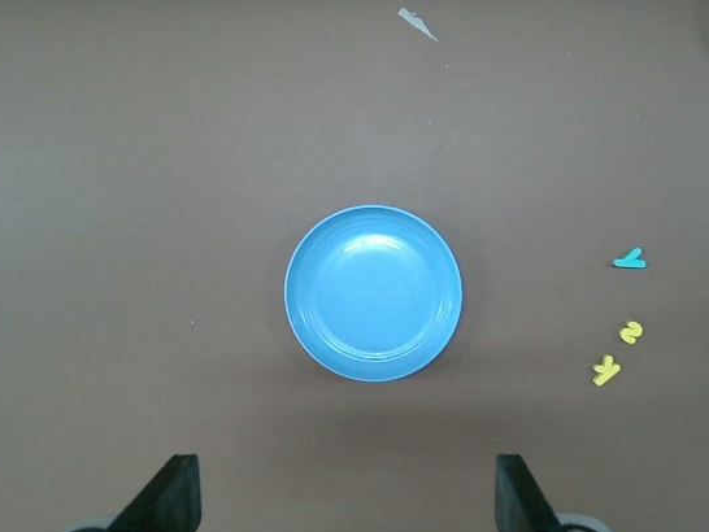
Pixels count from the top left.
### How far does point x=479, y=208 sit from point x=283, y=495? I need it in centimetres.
About 41.3 cm.

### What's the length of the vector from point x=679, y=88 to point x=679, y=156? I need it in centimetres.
About 7.4 cm.

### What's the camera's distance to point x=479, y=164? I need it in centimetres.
About 56.5 cm.

